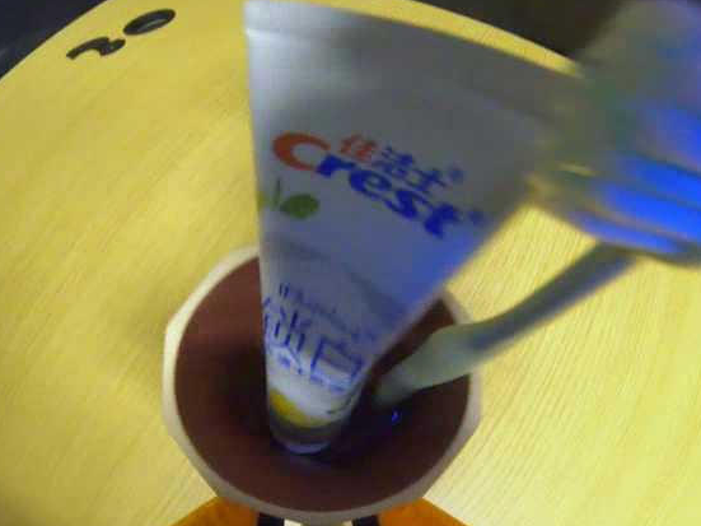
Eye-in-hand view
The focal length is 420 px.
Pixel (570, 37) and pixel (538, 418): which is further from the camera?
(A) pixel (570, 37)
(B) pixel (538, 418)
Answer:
(A)
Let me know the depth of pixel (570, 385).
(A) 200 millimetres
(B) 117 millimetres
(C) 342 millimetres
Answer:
(A)
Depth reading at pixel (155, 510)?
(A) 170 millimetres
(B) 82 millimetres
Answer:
(A)
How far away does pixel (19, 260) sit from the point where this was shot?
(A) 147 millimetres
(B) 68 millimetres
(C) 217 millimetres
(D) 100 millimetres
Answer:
(C)
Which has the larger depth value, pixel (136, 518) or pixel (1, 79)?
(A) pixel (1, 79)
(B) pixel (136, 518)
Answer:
(A)
